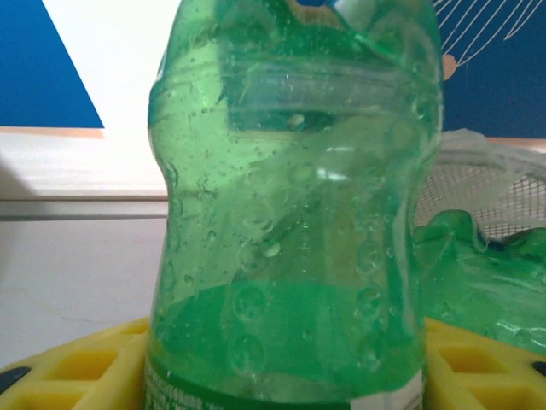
Pixel (3, 142) and pixel (153, 57) differ in depth, and the closer of them is pixel (153, 57).
The distance between the camera and pixel (36, 336) comes out to 35.8 cm.
Of pixel (528, 141) and pixel (137, 122), the more distant from the viewpoint is pixel (528, 141).
Pixel (36, 336) and pixel (3, 142) are 21.0 cm apart.
